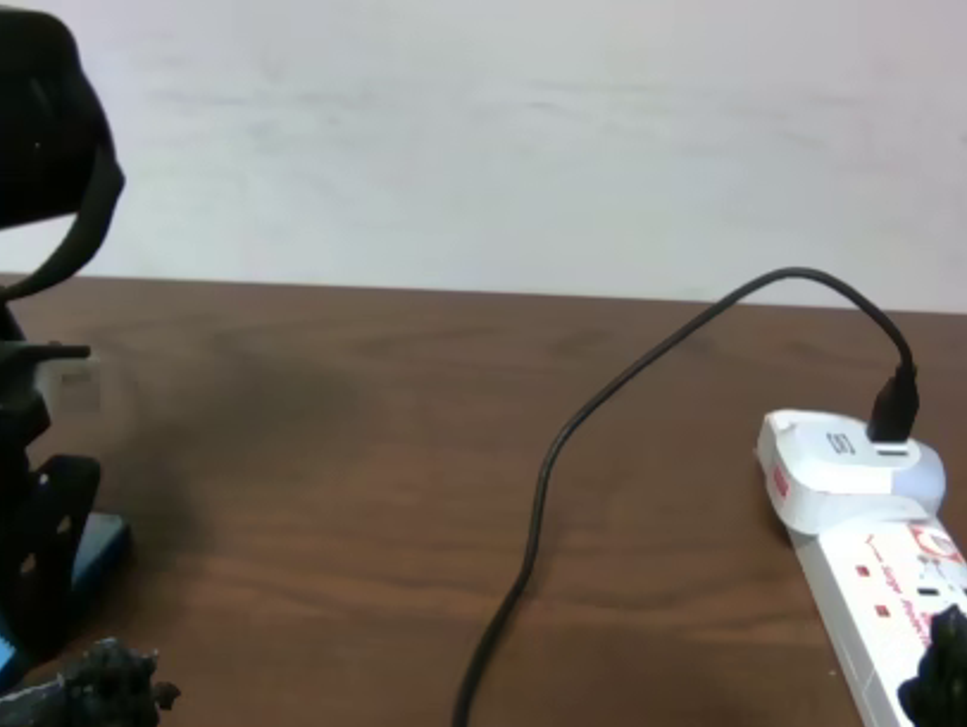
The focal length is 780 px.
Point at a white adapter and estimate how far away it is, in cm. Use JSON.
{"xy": [856, 489], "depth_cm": 33.7}
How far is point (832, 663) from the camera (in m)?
0.309
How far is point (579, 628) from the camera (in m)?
0.322
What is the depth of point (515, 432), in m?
0.450
